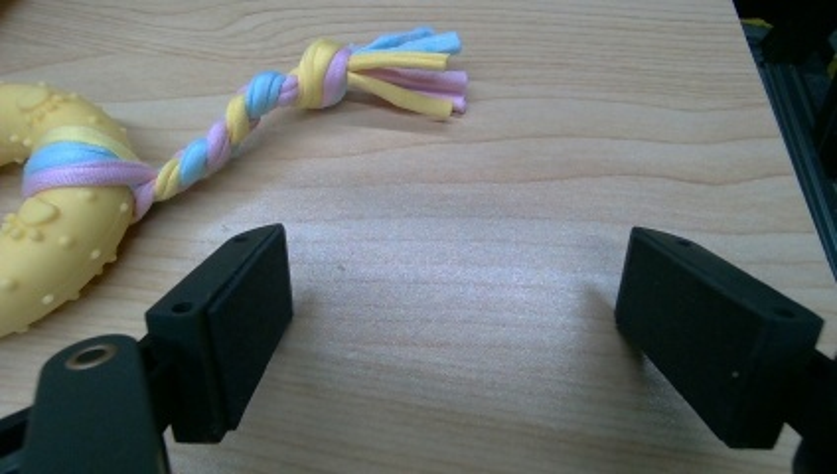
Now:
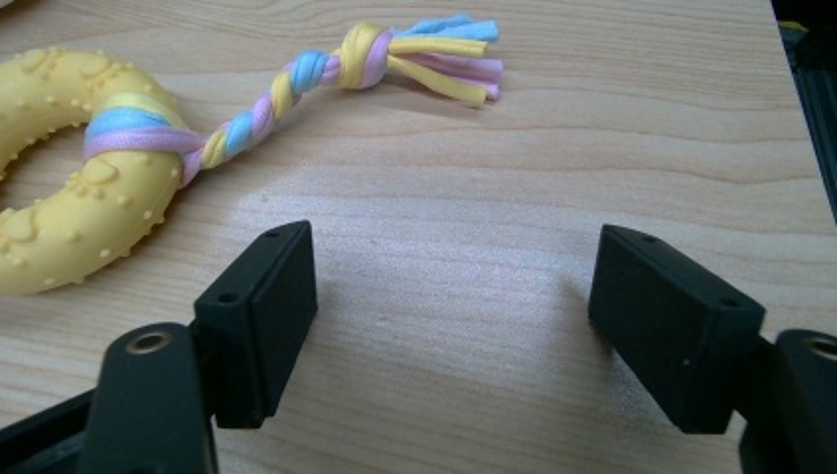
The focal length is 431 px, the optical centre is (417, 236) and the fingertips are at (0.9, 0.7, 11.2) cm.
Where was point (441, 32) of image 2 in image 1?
[401, 46]
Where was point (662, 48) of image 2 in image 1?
[628, 51]
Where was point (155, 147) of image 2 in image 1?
[101, 182]
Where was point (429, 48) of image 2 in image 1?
[390, 63]
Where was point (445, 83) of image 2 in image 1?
[409, 98]
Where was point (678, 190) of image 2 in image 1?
[653, 195]
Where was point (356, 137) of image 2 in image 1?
[320, 158]
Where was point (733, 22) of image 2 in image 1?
[697, 23]
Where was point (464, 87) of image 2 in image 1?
[429, 101]
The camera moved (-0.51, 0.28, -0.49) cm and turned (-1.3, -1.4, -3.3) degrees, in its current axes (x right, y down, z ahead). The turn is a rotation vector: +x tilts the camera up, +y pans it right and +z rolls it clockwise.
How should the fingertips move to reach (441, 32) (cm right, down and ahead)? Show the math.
Match in image 1: (401, 46)
Lens distortion: small
With the camera's turn undone = (401, 46) rotated by (1.3, 1.4, 3.3) degrees = (423, 34)
Parallax in x = 423 − 441 = -18 px
Pixels from centre = 423 − 417 = 6 px
Depth = (focal length × move right − pixels from centre × move ahead) / parallax = (431 × (-0.51) − 6 × (-0.49)) / (-18) = (-219.81 − (-2.94)) / (-18) = -216.87 / (-18) = 12.0 cm
Right of the camera = (x − centre x) × depth / focal length = (441 − 417) × 12.0 / 431 = 0.7 cm
Down from the camera = (y − centre y) × depth / focal length = (32 − 236) × 12.0 / 431 = -5.7 cm
Offset = (right, down, depth) − fingertips = (0.7, -5.7, 12.0) − (0.9, 0.7, 11.2) = (-0.2, -6.4, 0.8) cm
If I closed now, would that point be between the fingertips? no
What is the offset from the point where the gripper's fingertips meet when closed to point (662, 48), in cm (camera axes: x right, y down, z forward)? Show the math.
Match in image 1: (628, 51)
Lens distortion: small
With the camera's turn undone = (628, 51) rotated by (1.3, 1.4, 3.3) degrees = (654, 50)
Parallax in x = 654 − 662 = -8 px, too small to triangulate
Depth by eye ≈ 14.4 cm
Right of the camera ≈ 8.3 cm
Down from the camera ≈ -6.4 cm
Offset = (right, down, depth) − fingertips = (8.3, -6.4, 14.4) − (0.9, 0.7, 11.2) = (7.4, -7.1, 3.2) cm
If I closed now, would that point be between the fingertips? no
